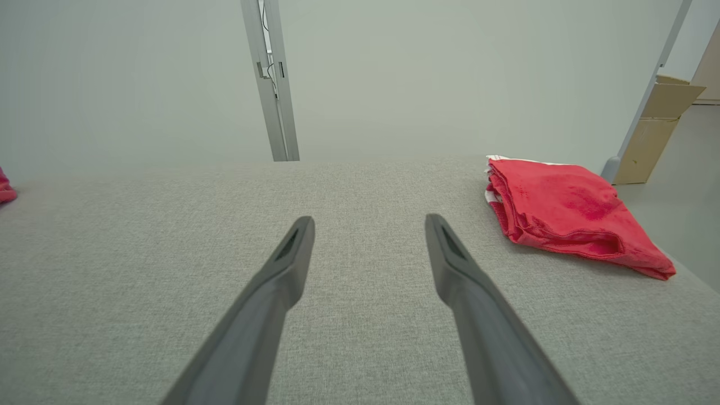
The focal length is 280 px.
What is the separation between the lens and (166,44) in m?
0.638

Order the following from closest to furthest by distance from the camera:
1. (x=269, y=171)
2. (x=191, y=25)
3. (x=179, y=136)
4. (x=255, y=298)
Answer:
(x=255, y=298)
(x=269, y=171)
(x=191, y=25)
(x=179, y=136)

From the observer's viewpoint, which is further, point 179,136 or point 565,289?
point 179,136

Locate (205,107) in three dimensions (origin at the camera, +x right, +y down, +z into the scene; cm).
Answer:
(-40.2, -24.8, 71.7)

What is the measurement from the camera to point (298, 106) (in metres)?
0.724

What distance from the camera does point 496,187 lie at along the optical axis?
1.044 feet

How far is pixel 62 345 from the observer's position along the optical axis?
0.646 feet

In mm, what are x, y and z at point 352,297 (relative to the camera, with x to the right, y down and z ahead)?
(-6, 80, 232)

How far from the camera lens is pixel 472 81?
698mm

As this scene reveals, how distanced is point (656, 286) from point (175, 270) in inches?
17.56

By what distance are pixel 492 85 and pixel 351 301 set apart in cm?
69.9

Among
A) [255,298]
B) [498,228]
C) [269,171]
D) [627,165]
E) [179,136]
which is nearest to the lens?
[255,298]

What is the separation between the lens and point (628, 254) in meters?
0.237

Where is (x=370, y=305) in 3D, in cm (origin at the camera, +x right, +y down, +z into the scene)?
(1.0, 8.4, 22.6)

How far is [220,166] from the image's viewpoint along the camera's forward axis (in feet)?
1.537

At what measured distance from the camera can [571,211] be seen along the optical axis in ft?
0.966

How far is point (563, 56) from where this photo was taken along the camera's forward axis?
0.668 meters

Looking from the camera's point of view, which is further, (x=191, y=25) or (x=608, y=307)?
(x=191, y=25)

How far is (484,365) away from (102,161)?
3.547ft

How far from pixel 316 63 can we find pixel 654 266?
0.691m

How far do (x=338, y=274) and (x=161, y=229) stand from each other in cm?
21.2

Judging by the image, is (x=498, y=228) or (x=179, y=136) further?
(x=179, y=136)

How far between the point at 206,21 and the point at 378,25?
39.2 centimetres
